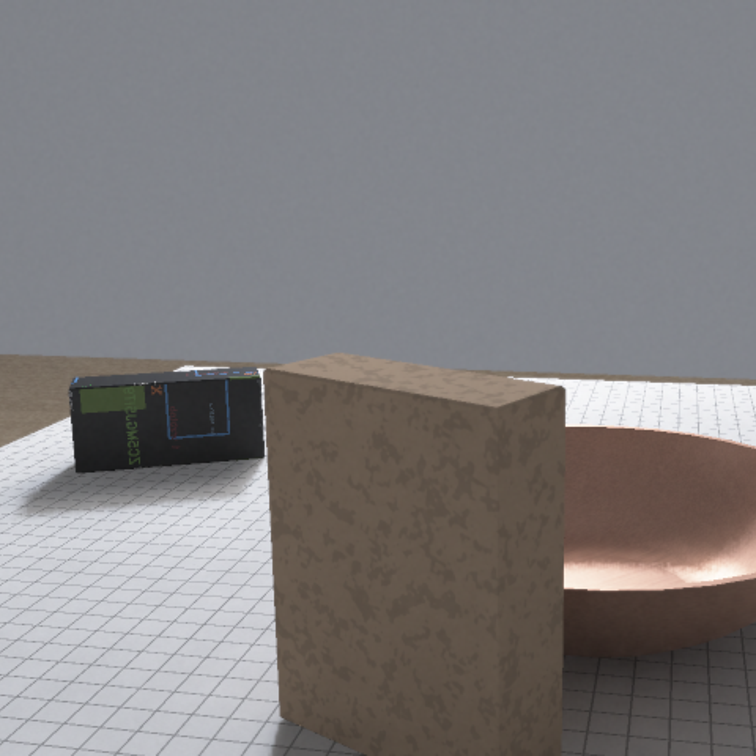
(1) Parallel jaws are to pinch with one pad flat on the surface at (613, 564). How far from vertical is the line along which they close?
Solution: About 0°
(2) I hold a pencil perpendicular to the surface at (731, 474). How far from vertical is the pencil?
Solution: About 56°
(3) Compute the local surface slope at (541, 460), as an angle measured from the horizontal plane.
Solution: About 90°
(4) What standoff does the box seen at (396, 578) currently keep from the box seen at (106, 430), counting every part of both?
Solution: About 24 cm
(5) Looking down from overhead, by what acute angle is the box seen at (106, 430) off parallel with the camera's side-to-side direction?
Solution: About 11°
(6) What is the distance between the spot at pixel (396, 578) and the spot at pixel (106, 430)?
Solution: About 31 cm
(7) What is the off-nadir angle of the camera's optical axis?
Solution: About 78°
